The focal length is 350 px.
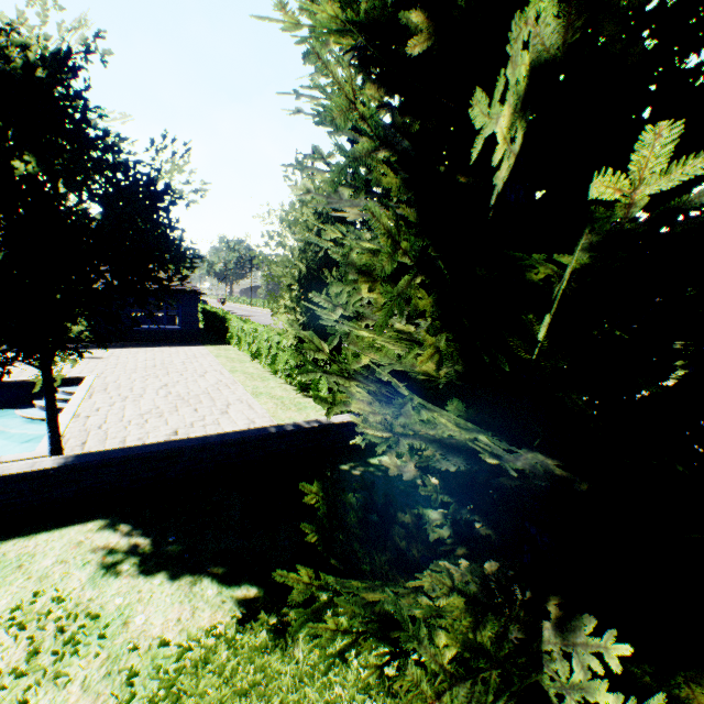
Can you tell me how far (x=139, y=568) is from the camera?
4520 millimetres

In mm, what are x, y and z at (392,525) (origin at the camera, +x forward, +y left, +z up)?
(3730, -426, -1836)

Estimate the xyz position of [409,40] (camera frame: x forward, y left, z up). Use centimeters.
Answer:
(218, -36, 193)

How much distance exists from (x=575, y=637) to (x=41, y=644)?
4.81 m

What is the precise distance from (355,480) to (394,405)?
16.5 ft

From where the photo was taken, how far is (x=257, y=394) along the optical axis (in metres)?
12.4

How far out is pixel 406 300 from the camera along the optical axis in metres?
3.11

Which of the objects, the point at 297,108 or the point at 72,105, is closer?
the point at 297,108

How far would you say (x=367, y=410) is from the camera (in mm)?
2775

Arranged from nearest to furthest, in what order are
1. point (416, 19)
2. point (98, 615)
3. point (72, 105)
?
point (416, 19)
point (98, 615)
point (72, 105)

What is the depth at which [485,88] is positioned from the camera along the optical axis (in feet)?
8.27

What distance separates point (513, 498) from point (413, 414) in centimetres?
172

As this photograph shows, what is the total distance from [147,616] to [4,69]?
289 inches

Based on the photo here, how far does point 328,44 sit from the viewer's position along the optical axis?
3.11 meters

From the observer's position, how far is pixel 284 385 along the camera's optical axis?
542 inches

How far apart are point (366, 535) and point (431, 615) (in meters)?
1.38

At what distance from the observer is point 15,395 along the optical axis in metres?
12.9

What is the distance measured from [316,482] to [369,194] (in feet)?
10.4

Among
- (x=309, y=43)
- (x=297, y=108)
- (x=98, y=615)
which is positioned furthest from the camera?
(x=98, y=615)

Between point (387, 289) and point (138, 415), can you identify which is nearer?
point (387, 289)

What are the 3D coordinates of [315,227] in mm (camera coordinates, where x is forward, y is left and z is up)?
(7801, 817, 2767)

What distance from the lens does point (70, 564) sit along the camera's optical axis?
4523mm

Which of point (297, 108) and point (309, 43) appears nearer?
point (309, 43)
